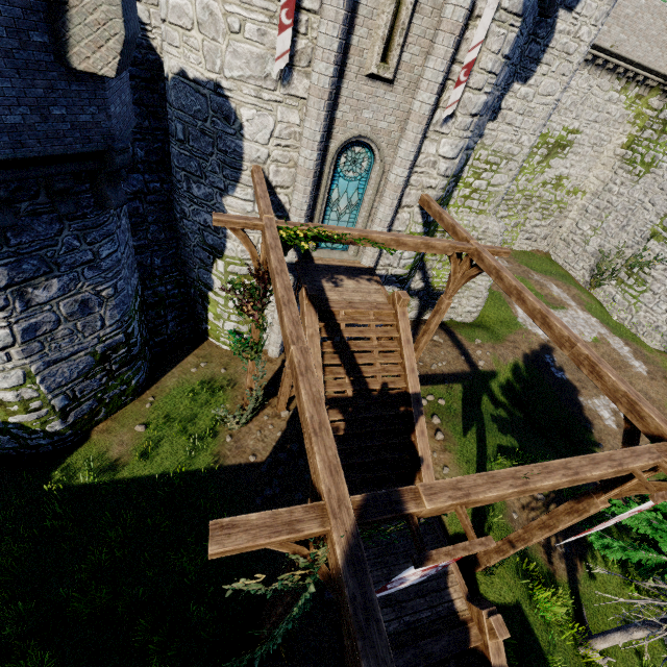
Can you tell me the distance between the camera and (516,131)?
14.4m

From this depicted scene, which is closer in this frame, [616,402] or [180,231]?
[616,402]

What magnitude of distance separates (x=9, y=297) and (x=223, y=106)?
6.82 meters

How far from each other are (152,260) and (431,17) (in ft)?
36.5

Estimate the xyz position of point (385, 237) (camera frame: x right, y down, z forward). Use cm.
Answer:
(127, -237, 820)

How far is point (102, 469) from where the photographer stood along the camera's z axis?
10.1 metres

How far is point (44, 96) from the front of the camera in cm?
546

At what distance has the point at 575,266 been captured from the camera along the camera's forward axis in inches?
1125

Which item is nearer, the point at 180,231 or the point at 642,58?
the point at 180,231

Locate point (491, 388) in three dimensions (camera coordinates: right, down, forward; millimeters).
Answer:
(7656, 2653, 16172)

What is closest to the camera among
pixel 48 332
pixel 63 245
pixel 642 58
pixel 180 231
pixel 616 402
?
pixel 616 402

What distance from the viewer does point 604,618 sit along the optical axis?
9750mm

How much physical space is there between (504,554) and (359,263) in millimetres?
9780

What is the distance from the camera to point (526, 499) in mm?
11703

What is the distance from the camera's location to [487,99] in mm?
10289

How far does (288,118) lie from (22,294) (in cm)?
764

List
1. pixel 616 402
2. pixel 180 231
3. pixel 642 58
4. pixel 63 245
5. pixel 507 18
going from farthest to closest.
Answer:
pixel 642 58, pixel 180 231, pixel 507 18, pixel 63 245, pixel 616 402

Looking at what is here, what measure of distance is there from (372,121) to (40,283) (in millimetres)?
9368

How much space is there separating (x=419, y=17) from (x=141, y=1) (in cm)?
765

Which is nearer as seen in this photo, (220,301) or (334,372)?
(334,372)

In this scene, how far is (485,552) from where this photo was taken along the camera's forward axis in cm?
884

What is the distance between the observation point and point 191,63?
28.8 feet

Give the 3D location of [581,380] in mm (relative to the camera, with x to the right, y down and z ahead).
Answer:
(13730, 2630, 18500)
